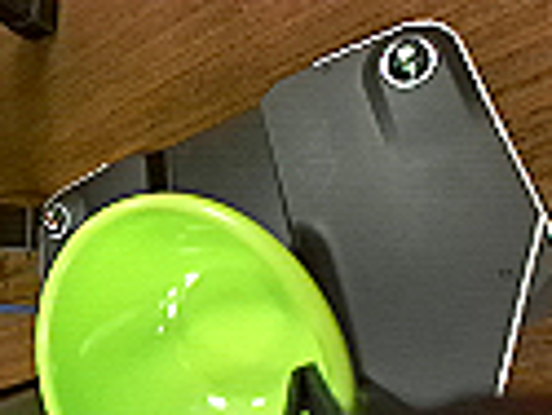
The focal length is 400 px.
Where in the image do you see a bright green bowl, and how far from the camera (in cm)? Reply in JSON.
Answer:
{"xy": [187, 315], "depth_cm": 16.8}

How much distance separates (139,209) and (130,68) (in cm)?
83.4

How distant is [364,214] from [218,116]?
392 millimetres

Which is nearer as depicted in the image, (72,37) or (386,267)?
(386,267)

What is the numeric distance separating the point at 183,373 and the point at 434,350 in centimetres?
28.3

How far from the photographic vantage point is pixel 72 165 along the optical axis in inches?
35.87

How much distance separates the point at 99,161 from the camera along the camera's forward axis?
89.2 cm

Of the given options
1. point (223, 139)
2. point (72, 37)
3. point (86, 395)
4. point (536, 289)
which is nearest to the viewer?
point (86, 395)

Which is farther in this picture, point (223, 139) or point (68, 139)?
point (68, 139)

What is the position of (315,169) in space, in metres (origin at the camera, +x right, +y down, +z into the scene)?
(0.045, -0.043, 0.455)

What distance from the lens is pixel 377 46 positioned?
17.80 inches

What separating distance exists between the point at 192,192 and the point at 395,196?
293 mm

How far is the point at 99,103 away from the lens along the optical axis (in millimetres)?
884

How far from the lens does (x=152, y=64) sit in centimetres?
84.1

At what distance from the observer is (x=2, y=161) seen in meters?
0.953

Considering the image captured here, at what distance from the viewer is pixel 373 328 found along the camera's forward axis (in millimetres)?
392

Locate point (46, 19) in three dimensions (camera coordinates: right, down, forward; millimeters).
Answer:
(-535, -438, 912)

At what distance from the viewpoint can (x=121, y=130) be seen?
0.868 meters
